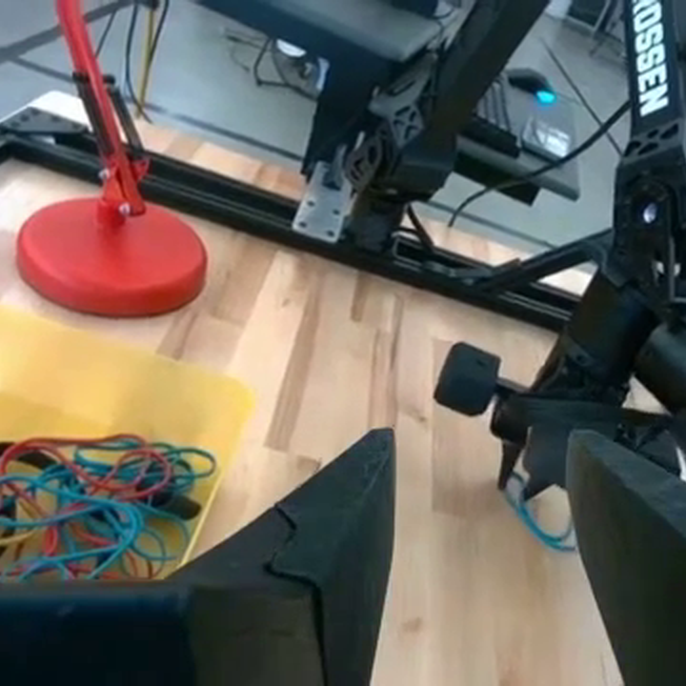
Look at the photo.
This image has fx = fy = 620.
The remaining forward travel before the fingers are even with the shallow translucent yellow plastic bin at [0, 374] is 27.6 cm.
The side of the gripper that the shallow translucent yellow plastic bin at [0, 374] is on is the left.
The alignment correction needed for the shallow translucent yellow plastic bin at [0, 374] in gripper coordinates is 29.3 cm to the left and 9.8 cm down.
